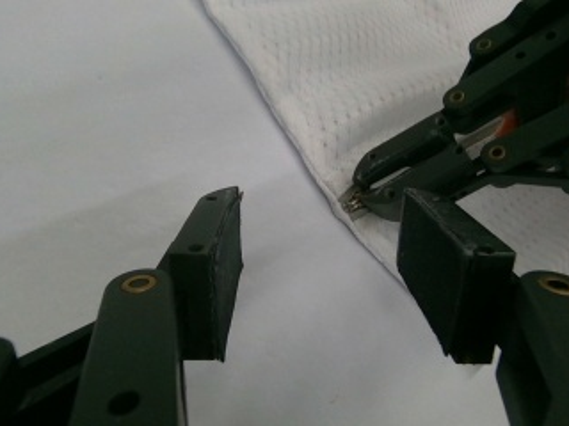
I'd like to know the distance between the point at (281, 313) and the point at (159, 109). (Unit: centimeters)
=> About 9.1 cm
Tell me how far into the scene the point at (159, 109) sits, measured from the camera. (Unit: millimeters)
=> About 149 mm
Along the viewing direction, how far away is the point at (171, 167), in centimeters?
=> About 14.2 cm
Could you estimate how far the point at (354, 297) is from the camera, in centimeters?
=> About 14.6 cm
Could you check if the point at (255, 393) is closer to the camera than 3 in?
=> No
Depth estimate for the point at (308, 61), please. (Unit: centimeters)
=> About 18.3 cm
